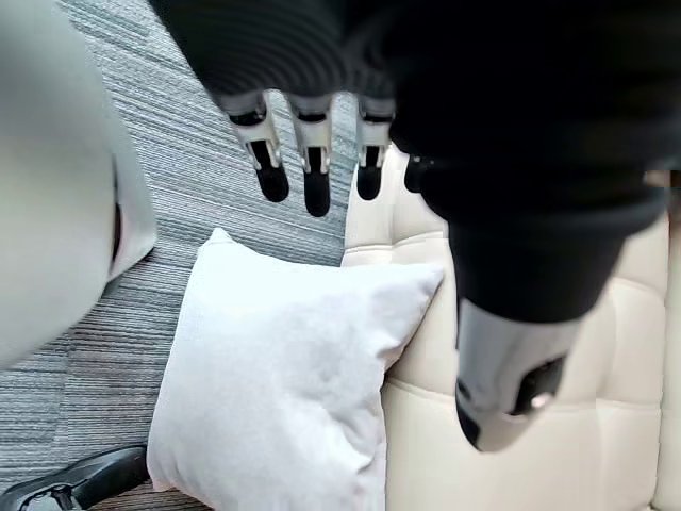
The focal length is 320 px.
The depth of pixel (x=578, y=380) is 42.1 cm.
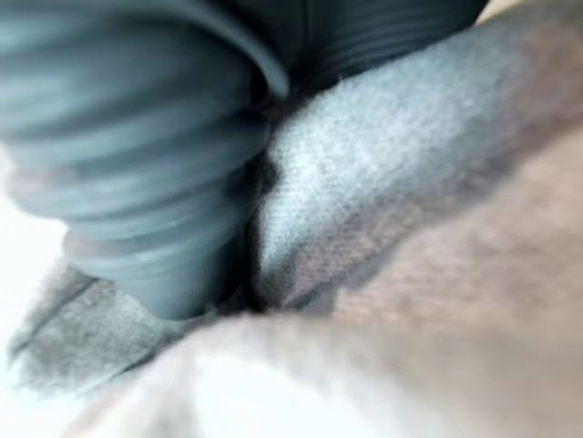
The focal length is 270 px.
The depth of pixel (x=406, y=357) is 3.3 cm.
